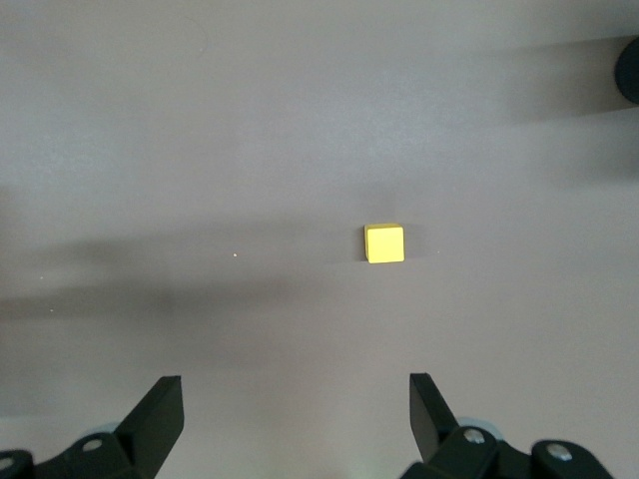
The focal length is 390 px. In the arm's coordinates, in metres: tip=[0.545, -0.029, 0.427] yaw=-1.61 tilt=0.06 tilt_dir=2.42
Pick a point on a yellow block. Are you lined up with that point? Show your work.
Yellow block: at (382, 239)
Where the gripper would land: (323, 233)
Gap right in the image ≈ 0.085 m
Gap up in the image ≈ -0.002 m
Image right, in the arm's axes = (cos(yaw), sin(yaw)) = (cos(-1.61), sin(-1.61)) = (-0.039, -0.999)
Image up, in the arm's axes = (-sin(yaw), cos(yaw)) = (0.999, -0.039)
Move = gap right × image right + gap up × image up = 0.085 × (-0.039, -0.999) + (-0.002) × (0.999, -0.039) = (-0.005, -0.085) m
Goal = tip + move = (0.545, -0.029) + (-0.005, -0.085) = (0.540, -0.114) m
Length of the move = √((-0.005)² + (-0.085)²) = 0.085 m
Lined up (within 0.02 m)? 0.085 ≥ 0.02, so no
